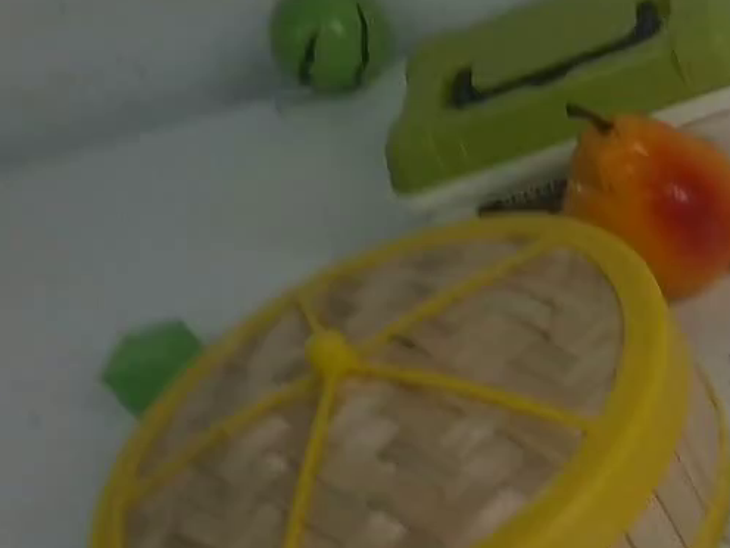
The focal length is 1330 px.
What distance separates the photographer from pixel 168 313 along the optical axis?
0.76 meters

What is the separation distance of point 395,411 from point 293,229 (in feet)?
1.07

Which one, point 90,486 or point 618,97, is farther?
point 90,486

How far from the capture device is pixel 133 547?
1.554 ft

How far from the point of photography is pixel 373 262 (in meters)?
0.54

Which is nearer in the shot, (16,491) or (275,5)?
(16,491)

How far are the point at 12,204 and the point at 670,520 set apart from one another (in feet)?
2.28

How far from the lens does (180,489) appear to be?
1.579ft

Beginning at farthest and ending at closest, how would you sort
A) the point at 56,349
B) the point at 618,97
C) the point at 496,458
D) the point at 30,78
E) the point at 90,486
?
1. the point at 30,78
2. the point at 56,349
3. the point at 90,486
4. the point at 618,97
5. the point at 496,458

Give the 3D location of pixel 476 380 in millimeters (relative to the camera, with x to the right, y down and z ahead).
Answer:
(36, 35, 442)

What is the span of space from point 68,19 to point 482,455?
0.64 meters

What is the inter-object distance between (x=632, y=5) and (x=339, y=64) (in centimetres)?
29.5

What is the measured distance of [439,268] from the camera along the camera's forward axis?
510 millimetres

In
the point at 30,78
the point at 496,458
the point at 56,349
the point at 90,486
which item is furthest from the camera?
the point at 30,78

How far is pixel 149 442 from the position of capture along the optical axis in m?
0.52

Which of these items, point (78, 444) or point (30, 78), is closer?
point (78, 444)

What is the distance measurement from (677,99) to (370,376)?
190 mm

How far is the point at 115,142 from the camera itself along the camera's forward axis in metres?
1.00

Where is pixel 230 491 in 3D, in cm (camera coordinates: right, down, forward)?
(-4.6, 7.4, 46.2)

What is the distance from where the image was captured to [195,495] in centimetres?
47.2

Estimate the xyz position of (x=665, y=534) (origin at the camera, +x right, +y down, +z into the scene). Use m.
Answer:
(0.093, 0.081, 0.406)

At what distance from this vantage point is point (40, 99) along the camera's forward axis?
101.7 centimetres

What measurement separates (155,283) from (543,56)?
300 mm
